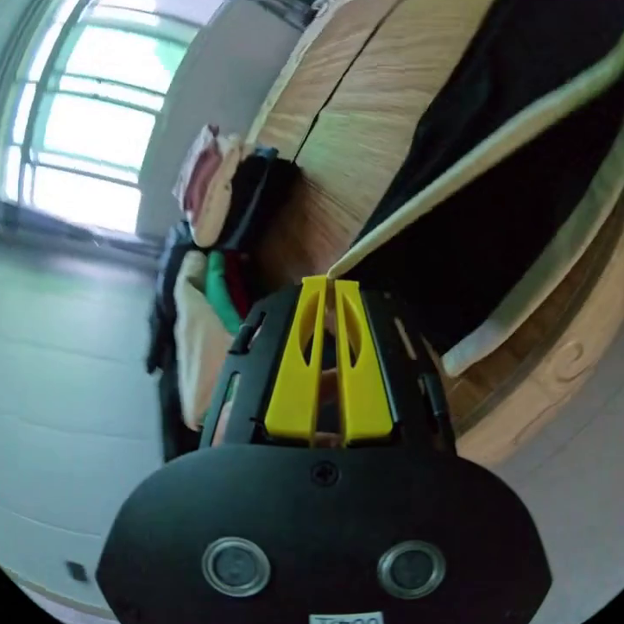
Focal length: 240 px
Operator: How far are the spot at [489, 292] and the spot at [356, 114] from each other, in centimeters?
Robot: 60.5 cm
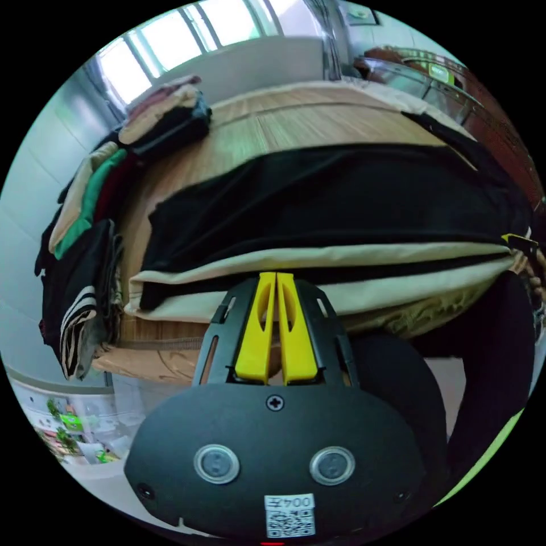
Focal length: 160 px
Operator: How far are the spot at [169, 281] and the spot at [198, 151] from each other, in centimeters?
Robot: 55.9 cm
